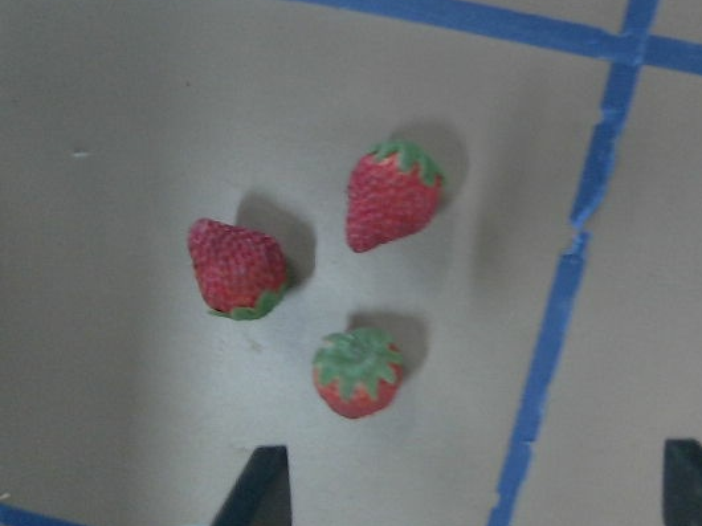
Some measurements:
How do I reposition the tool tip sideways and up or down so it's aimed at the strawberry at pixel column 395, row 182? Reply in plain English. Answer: Go 22 mm left and 71 mm up.
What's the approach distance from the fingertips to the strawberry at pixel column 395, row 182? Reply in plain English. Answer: 40 mm or so.
